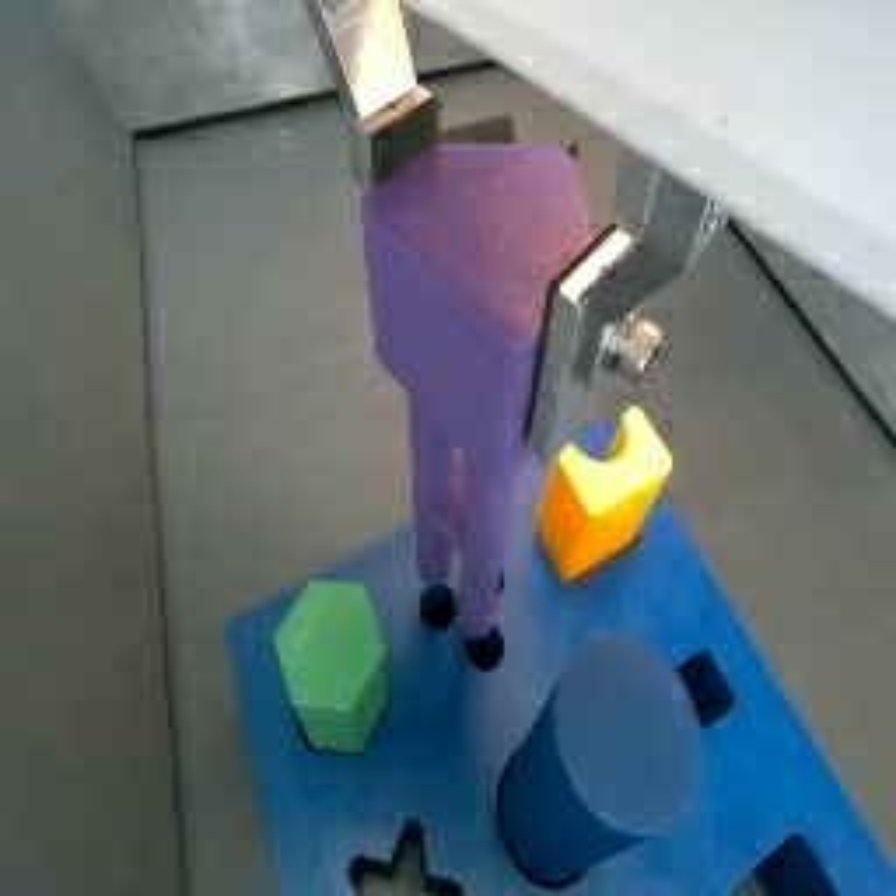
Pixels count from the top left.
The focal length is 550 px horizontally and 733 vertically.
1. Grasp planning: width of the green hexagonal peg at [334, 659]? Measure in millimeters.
Around 36 millimeters across.
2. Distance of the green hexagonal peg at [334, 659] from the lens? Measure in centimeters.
Maybe 20.3 centimeters.
